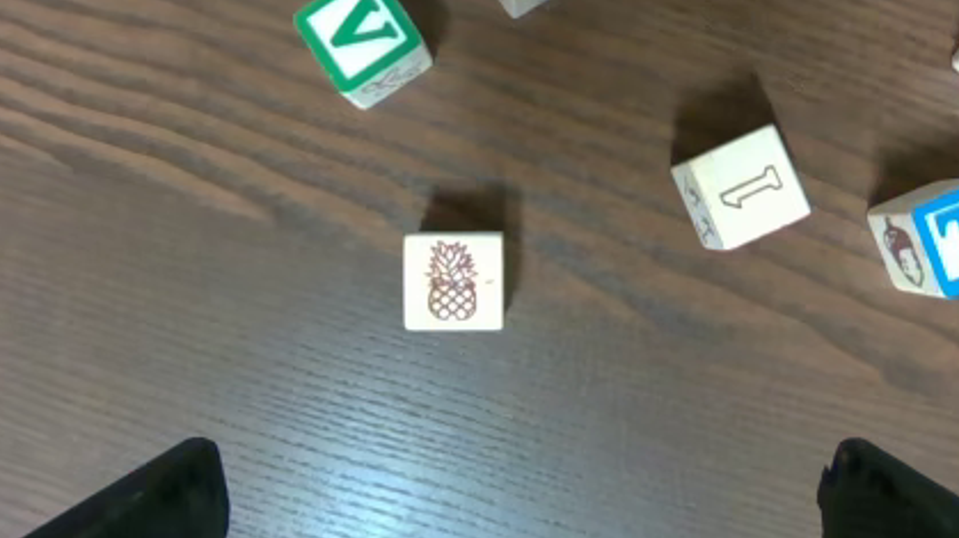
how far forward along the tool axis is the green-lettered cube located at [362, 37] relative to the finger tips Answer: 15.9 centimeters
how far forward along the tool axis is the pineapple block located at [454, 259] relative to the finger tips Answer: 12.9 centimeters
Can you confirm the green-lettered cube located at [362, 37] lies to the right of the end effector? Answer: No
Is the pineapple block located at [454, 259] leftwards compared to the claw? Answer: Yes
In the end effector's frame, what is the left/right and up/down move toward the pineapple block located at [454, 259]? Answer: 1.9 centimeters left and 3.8 centimeters down
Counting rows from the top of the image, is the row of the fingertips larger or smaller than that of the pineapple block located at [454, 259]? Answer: Larger
